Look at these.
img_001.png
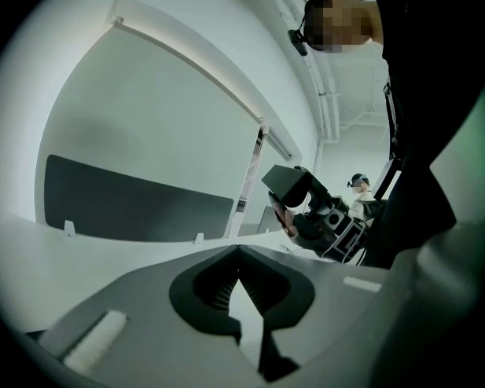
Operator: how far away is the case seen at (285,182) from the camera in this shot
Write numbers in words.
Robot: eighteen centimetres
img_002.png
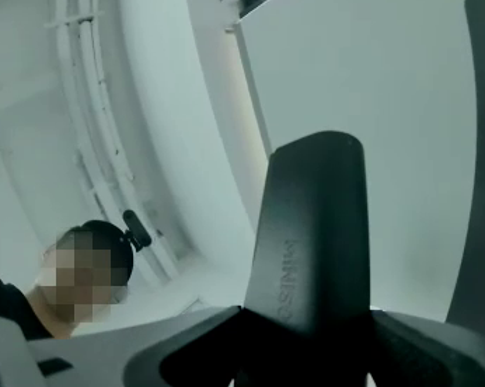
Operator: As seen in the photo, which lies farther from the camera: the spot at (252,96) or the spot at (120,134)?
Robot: the spot at (120,134)
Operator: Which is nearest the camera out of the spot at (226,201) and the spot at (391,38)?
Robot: the spot at (391,38)
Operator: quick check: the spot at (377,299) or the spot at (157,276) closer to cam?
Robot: the spot at (377,299)
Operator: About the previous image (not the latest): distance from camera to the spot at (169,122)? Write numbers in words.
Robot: forty-nine centimetres
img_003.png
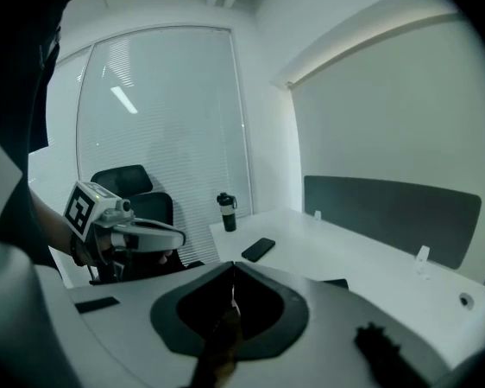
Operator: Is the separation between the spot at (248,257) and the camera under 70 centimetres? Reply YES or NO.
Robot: YES
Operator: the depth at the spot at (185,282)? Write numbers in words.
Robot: seven centimetres
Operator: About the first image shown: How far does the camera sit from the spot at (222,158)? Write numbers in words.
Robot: seventy-nine centimetres
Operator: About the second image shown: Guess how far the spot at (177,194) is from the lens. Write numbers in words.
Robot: one hundred seventy-one centimetres
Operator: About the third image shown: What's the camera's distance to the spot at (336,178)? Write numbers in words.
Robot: fifty-five centimetres
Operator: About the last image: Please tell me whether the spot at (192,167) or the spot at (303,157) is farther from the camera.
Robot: the spot at (303,157)
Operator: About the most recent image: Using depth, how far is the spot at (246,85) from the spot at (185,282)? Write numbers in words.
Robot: one hundred seventeen centimetres
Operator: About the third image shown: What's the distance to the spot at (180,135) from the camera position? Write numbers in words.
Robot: seventy-three centimetres
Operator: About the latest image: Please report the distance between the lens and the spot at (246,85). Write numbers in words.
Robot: eighty-three centimetres
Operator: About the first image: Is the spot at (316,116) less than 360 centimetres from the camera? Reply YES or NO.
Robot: YES
